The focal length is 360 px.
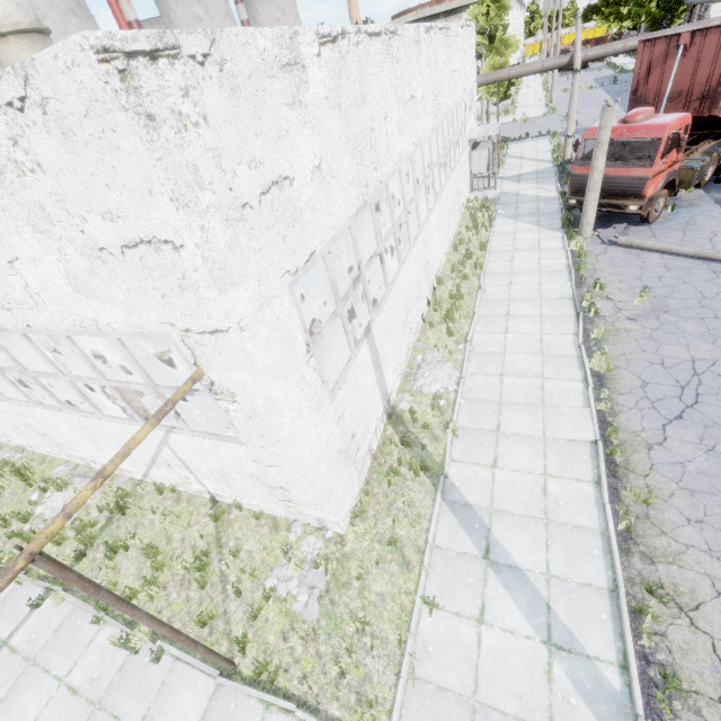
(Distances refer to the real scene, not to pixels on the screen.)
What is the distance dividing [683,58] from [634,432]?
14868mm

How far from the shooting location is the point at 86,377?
688 cm

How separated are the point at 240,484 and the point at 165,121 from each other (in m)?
6.60

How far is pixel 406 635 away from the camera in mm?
5879

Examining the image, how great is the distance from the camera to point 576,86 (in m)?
20.6

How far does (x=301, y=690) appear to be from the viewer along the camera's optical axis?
5.66m

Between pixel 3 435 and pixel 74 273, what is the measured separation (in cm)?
1154

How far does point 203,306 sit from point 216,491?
19.2ft

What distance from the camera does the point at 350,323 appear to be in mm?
13656

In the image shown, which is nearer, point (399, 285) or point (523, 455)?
point (523, 455)

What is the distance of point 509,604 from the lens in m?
6.03

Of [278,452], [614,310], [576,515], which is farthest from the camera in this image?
[614,310]

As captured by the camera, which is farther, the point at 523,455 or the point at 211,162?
the point at 523,455

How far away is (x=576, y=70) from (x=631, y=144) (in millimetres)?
9720

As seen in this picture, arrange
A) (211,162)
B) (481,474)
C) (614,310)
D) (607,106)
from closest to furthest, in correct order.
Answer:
(211,162) < (481,474) < (614,310) < (607,106)

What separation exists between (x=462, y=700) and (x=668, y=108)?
20.5 meters

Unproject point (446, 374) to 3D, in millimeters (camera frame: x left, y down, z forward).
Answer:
(-2521, 412, 10547)

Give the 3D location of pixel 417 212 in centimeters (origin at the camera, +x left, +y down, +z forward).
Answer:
(-185, -482, 1173)

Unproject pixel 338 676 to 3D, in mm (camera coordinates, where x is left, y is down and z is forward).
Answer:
(353, 5081, 5797)

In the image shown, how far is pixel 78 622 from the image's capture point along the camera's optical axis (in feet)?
24.2

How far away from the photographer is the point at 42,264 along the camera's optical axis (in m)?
4.80

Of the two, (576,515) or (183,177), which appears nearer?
(183,177)

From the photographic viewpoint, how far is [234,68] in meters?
4.08
